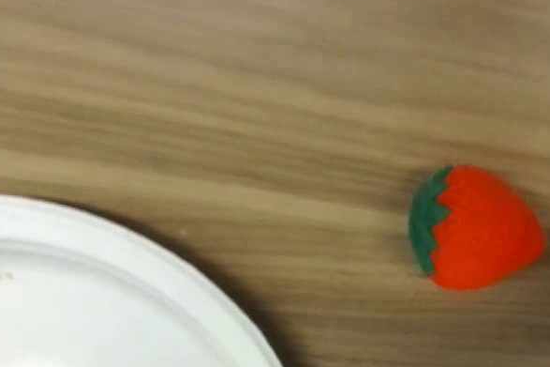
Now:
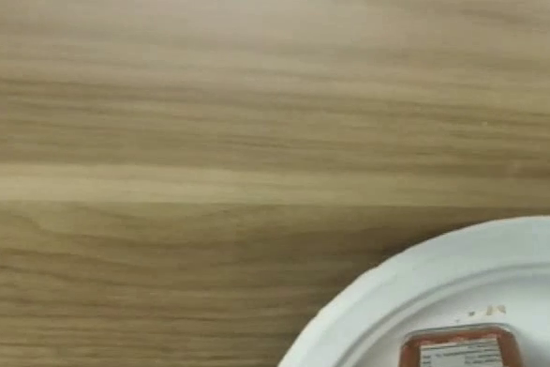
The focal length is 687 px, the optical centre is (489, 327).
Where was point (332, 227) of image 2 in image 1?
out of view
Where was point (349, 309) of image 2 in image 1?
out of view
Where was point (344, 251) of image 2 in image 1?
out of view
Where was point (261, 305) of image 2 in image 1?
out of view
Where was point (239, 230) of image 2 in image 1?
out of view
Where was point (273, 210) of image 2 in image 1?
out of view
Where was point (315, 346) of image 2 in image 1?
out of view
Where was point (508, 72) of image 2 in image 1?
out of view
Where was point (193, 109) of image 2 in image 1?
out of view
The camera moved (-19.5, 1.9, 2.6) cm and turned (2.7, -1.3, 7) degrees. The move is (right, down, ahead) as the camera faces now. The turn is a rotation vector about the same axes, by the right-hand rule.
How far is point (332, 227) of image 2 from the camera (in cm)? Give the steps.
Same point in image 1: out of view, so can't triangulate
Depth by eye ≈ 23.7 cm
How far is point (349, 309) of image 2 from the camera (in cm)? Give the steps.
Same point in image 1: out of view, so can't triangulate
Depth by eye ≈ 23.0 cm
